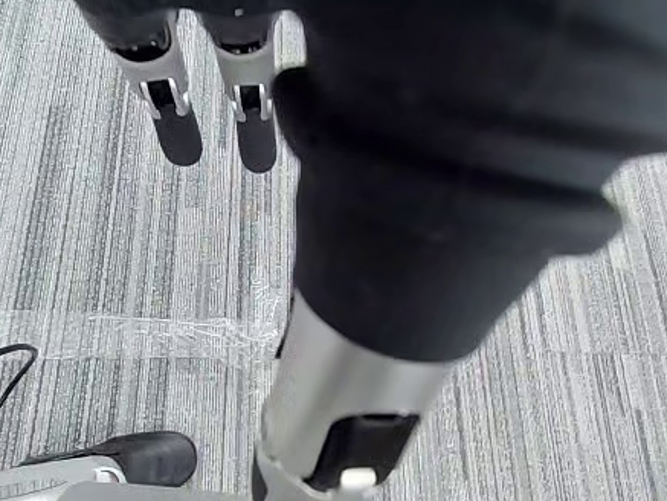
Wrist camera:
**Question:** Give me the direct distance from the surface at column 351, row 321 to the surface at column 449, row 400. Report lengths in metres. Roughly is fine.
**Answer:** 0.68 metres.

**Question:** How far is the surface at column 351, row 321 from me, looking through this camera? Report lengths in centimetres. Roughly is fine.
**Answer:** 6 centimetres.

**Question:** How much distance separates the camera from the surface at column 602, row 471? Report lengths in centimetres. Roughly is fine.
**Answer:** 76 centimetres.

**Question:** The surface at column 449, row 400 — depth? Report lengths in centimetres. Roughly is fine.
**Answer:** 68 centimetres.

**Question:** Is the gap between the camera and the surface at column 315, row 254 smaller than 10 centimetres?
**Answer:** Yes.

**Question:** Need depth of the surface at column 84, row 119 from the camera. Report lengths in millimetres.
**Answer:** 607 millimetres.

